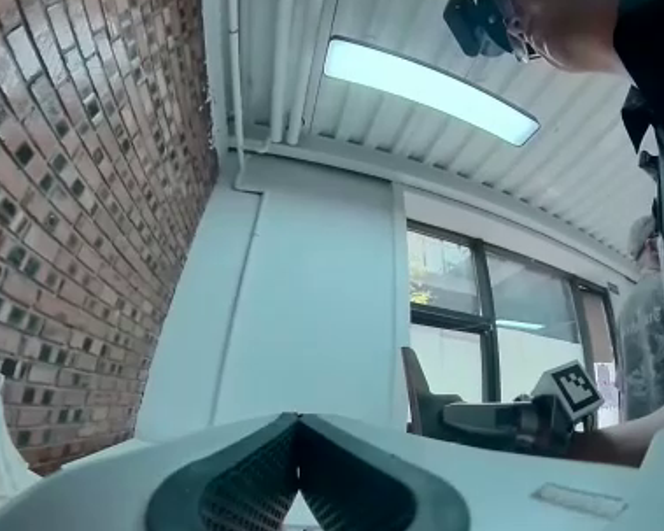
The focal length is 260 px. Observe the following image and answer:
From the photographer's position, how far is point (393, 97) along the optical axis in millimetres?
1682

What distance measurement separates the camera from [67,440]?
1.568ft

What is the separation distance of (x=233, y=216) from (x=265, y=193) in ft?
0.892

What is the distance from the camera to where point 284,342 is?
1.346 m

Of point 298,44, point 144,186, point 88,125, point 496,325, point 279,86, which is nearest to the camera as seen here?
point 88,125

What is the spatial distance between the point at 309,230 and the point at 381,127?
0.989m

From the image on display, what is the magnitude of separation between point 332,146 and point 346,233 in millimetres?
731

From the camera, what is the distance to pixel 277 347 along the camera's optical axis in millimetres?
1324

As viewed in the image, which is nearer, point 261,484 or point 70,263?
point 261,484

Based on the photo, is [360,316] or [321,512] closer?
[321,512]

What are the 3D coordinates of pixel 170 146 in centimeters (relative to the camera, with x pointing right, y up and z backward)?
(-67.8, 53.2, -96.9)

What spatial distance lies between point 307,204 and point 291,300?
72.0 cm

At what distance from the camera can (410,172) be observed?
2.045 m

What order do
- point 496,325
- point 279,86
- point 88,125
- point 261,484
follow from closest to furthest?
point 261,484 → point 88,125 → point 279,86 → point 496,325

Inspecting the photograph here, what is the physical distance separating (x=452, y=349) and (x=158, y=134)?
7.510 feet

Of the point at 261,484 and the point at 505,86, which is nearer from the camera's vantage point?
the point at 261,484

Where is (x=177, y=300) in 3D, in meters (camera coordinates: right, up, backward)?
(-0.843, -0.187, -1.290)

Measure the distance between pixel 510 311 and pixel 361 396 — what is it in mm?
1845

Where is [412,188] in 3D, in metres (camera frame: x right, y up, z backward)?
(0.656, 0.623, -2.110)

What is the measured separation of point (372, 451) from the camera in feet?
0.246

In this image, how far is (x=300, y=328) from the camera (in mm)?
1405

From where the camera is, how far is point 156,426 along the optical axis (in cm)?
97.1

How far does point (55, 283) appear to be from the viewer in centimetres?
46.2
